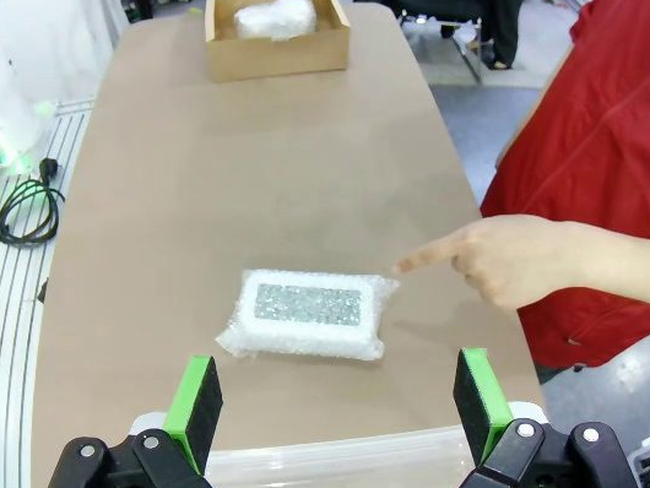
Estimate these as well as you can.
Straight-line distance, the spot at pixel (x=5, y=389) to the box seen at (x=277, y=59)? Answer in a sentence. Measured in 3D, the distance from the spot at pixel (x=5, y=389) to the box seen at (x=277, y=59) is 710 mm.
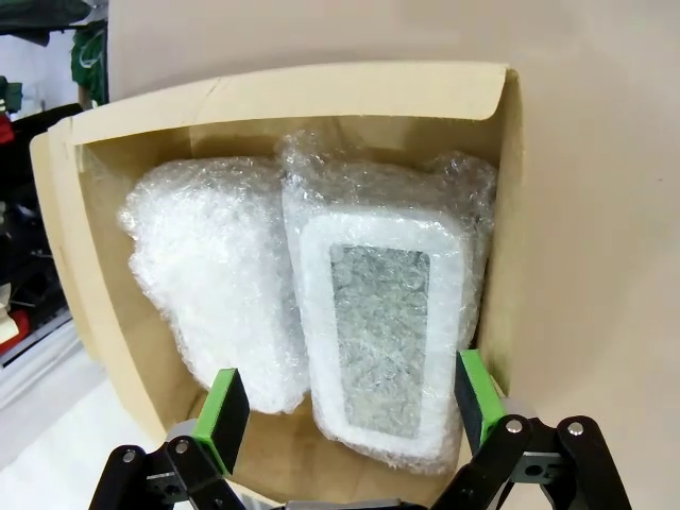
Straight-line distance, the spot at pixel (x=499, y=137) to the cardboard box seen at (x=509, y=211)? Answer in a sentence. Measured in 3D, the distance from the spot at pixel (x=499, y=137) to the cardboard box seen at (x=509, y=211) is 67 mm.
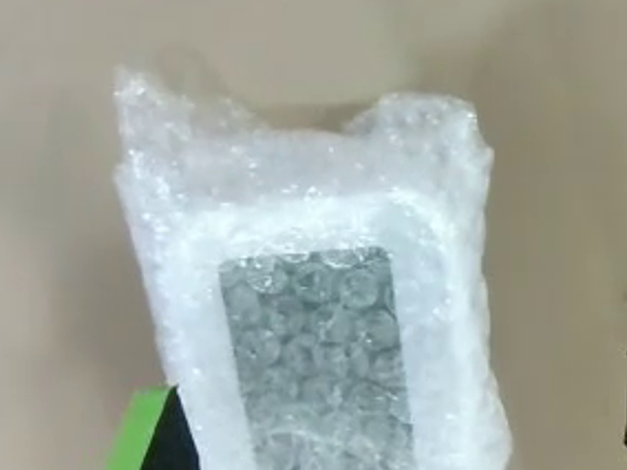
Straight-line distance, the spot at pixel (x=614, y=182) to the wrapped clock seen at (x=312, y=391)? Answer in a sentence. Measured in 3D, the distance from the spot at pixel (x=614, y=182) to the wrapped clock seen at (x=312, y=391) is 106 mm.
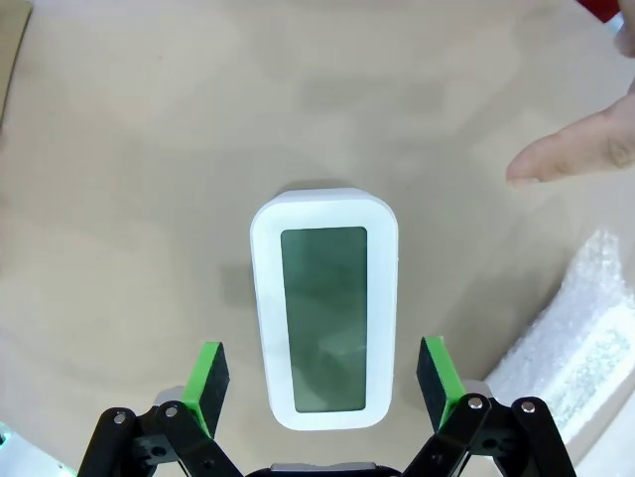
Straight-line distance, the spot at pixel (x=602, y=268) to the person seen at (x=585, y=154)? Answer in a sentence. Measured in 3D, the distance from the spot at pixel (x=602, y=268) to the person seen at (x=585, y=154) is 79 mm.
